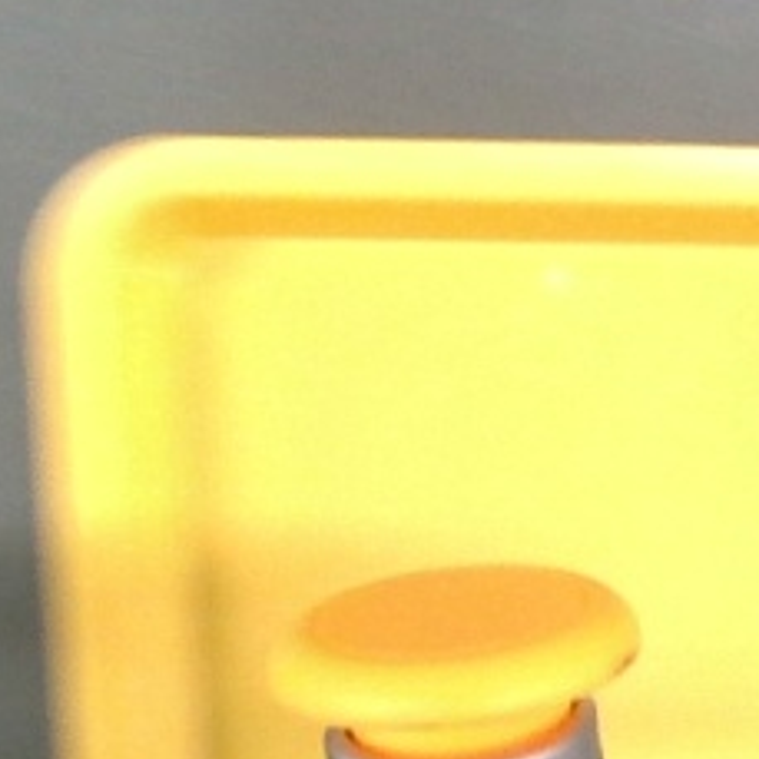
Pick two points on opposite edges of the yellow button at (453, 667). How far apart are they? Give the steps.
Actual size ≈ 3.7 cm
Edge pixels: (270, 667), (621, 667)
Size in pixels = 621 - 270 = 351 px
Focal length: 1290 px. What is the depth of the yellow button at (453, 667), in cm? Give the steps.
Depth = focal length × actual size / size in pixels = 1290 × 3.7 / 351 = 13.6 cm
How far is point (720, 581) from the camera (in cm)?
36.0
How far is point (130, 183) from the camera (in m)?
0.308
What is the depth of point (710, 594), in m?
0.360
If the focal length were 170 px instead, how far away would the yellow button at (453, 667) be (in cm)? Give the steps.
Depth = focal length × actual size / size in pixels = 170 × 3.7 / 351 = 1.8 cm
